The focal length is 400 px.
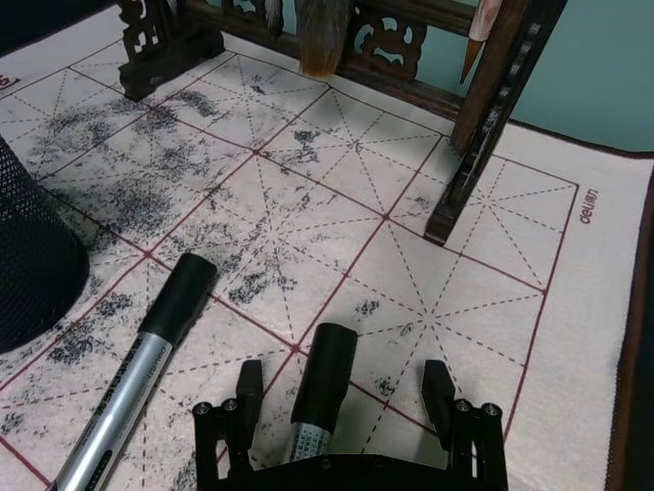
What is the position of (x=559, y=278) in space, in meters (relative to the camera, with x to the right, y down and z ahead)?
(0.130, 0.018, 0.225)

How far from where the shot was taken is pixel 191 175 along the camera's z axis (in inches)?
10.25

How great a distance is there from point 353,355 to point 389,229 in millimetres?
88

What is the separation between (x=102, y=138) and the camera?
0.28m

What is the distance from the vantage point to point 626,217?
0.25 m

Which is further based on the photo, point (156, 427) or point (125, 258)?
point (125, 258)

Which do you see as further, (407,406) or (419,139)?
(419,139)

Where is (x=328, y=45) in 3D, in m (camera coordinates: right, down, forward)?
(0.000, -0.108, 0.215)

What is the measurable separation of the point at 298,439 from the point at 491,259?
146 millimetres

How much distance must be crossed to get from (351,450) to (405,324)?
0.07m

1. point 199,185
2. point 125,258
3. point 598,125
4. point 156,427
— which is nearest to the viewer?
point 156,427

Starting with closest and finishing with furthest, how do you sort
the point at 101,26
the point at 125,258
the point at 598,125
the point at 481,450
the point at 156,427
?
the point at 481,450 < the point at 156,427 < the point at 125,258 < the point at 598,125 < the point at 101,26

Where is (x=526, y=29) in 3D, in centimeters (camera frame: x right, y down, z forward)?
(8.9, -9.7, 17.8)

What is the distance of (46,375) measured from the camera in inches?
7.18

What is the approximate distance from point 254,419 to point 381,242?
4.91 inches

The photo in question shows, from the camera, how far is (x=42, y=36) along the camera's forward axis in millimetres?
352

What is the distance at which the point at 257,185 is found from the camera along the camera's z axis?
25.7 centimetres

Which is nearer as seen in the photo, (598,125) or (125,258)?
(125,258)

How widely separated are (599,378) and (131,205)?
0.889 ft

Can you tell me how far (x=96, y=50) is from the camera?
1.126 feet

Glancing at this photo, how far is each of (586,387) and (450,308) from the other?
7.1cm

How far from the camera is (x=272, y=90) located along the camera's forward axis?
32.1 centimetres

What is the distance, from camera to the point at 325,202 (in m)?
0.25
